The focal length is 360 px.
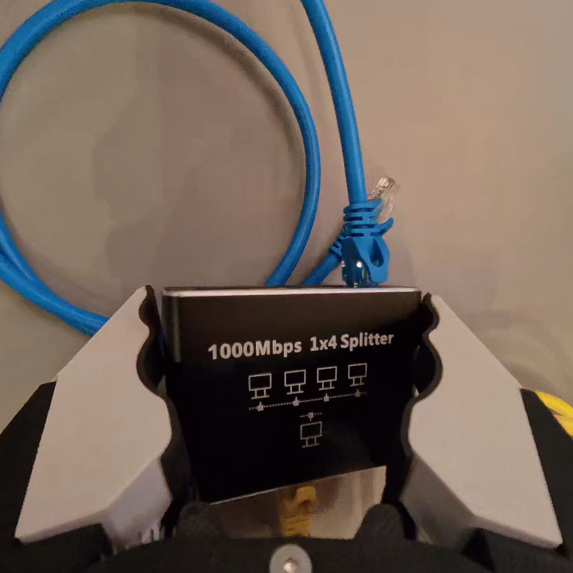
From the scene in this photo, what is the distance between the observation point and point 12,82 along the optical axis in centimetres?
15.3

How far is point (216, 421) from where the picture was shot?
0.328 ft

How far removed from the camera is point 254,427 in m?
0.104

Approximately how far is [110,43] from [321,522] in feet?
0.723

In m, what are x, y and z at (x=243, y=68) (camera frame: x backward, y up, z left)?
(-0.165, 0.091, 0.018)

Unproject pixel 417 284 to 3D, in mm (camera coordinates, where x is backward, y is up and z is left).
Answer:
(-164, -1, -60)

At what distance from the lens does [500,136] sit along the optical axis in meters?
0.177

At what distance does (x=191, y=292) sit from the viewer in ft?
0.315

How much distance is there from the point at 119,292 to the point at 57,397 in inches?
2.91

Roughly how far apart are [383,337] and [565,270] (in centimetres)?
12.0

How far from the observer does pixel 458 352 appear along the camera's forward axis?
0.095m

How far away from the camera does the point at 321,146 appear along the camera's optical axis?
0.166 meters

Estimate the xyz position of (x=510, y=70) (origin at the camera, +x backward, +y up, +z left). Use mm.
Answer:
(-181, 100, -106)

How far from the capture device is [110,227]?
15.1 centimetres

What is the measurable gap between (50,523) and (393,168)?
0.170 meters

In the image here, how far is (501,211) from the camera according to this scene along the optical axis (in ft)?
0.567

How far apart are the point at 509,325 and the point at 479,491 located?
0.427 ft

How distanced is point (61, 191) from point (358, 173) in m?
0.117
